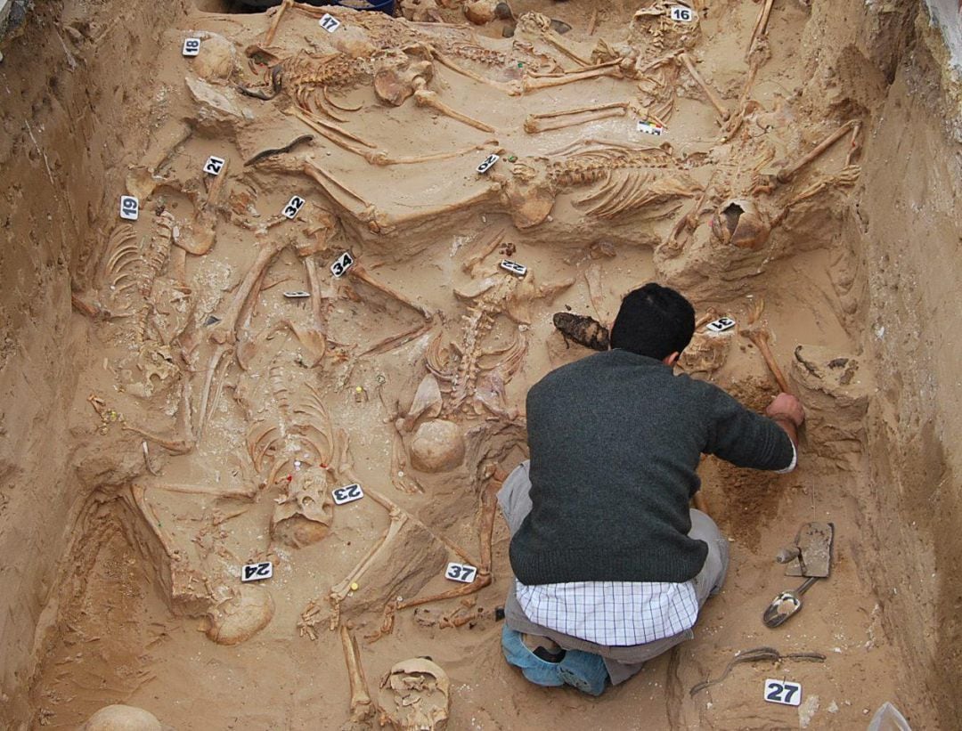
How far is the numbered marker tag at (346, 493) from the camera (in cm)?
505.5
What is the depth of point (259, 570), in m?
4.824
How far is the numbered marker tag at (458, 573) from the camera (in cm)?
494.5
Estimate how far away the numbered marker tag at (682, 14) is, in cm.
646.9
